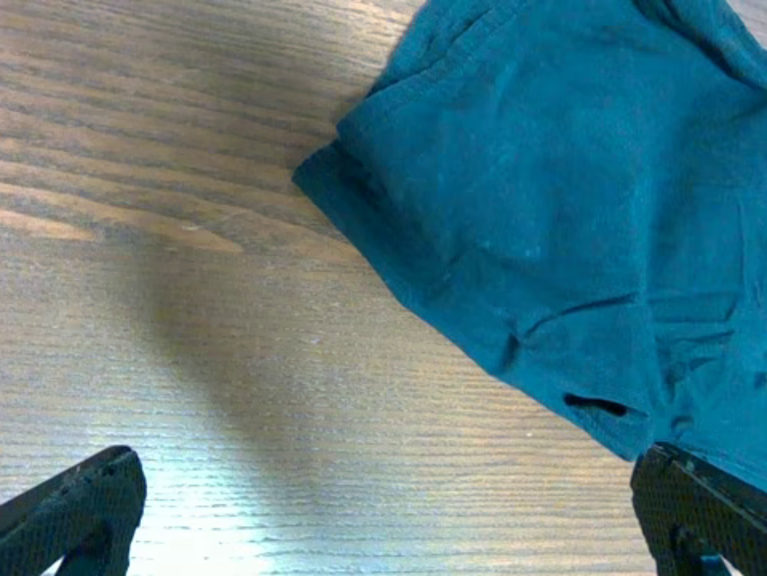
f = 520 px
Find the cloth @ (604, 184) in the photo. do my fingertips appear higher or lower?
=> lower
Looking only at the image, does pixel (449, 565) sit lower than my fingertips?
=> yes
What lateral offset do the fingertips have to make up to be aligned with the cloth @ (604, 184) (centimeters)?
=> right 12.4 centimetres
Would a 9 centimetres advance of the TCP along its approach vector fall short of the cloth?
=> yes
